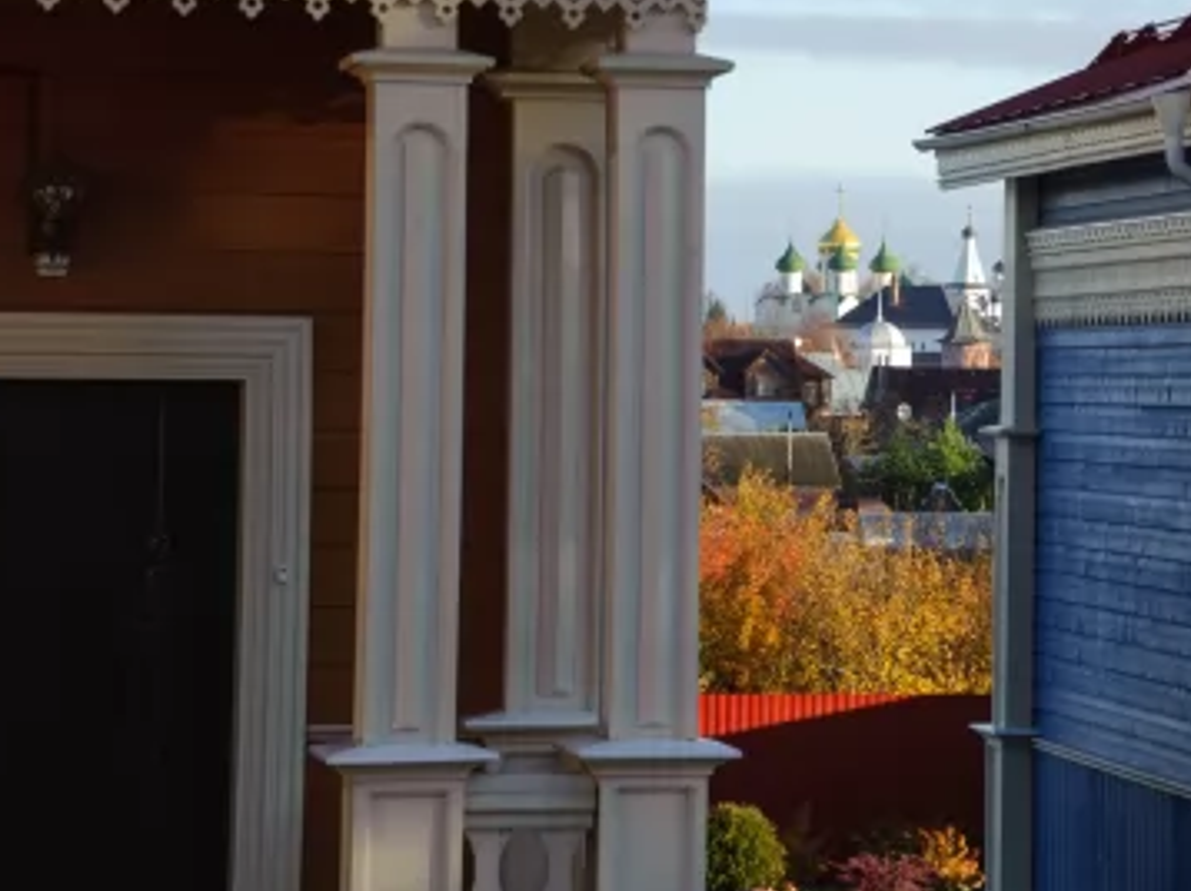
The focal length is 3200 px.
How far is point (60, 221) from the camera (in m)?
9.46
